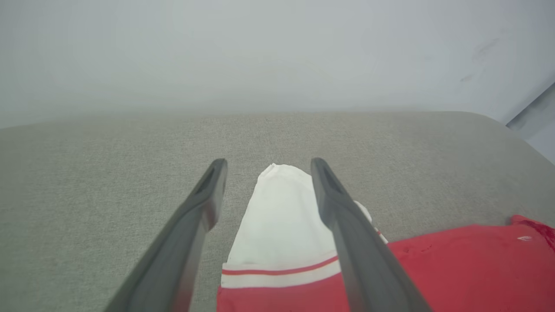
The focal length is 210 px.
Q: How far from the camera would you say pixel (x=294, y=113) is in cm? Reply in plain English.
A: The camera is separated from pixel (x=294, y=113) by 40.4 centimeters.
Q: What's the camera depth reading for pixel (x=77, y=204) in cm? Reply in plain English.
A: The camera is separated from pixel (x=77, y=204) by 22.3 centimeters.
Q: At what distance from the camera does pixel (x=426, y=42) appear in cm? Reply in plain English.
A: In this image, the depth of pixel (x=426, y=42) is roughly 50.9 centimeters.
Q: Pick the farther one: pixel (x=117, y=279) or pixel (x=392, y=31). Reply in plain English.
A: In terms of distance to the camera, between pixel (x=117, y=279) and pixel (x=392, y=31) the larger belongs to pixel (x=392, y=31).
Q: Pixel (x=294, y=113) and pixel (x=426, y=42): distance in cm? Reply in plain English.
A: Straight-line distance, pixel (x=294, y=113) to pixel (x=426, y=42): 40.2 centimeters.
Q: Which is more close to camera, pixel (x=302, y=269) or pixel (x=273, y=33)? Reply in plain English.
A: Between pixel (x=273, y=33) and pixel (x=302, y=269), the nearer to the camera turns out to be pixel (x=302, y=269).
